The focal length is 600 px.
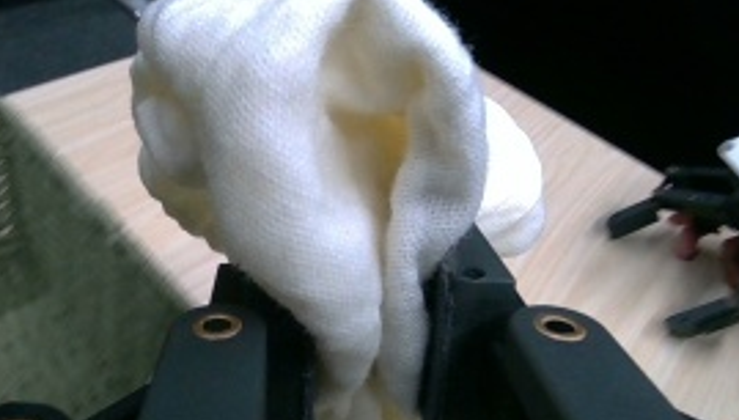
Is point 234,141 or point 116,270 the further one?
point 116,270

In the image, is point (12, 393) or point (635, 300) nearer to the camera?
point (12, 393)

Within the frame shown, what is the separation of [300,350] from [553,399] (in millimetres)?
33

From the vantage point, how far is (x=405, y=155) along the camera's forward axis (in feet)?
0.266

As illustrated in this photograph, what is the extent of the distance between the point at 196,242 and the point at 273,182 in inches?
13.47

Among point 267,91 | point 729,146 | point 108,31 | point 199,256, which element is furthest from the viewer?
point 108,31

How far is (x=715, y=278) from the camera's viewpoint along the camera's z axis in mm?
510

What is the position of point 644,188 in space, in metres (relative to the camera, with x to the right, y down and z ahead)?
(0.249, -0.021, 0.578)

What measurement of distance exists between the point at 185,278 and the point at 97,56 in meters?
1.478

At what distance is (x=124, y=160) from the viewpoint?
43.1 cm

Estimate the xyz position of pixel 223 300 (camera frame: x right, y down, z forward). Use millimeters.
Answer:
(-21, 13, 85)

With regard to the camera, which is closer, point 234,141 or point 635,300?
point 234,141

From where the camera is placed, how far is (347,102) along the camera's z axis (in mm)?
78

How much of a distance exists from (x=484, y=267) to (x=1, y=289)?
338 mm

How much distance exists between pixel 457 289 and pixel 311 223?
0.022m

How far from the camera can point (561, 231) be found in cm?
50.4

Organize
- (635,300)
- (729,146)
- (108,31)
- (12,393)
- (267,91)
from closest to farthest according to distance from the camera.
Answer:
(267,91) → (12,393) → (729,146) → (635,300) → (108,31)

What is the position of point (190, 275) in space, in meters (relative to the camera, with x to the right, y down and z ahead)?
(-0.116, 0.043, 0.375)

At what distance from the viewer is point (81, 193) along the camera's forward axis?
9.78 inches

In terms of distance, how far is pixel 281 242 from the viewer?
7.3cm

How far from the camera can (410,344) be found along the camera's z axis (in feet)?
0.277

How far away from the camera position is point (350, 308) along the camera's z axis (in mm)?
78
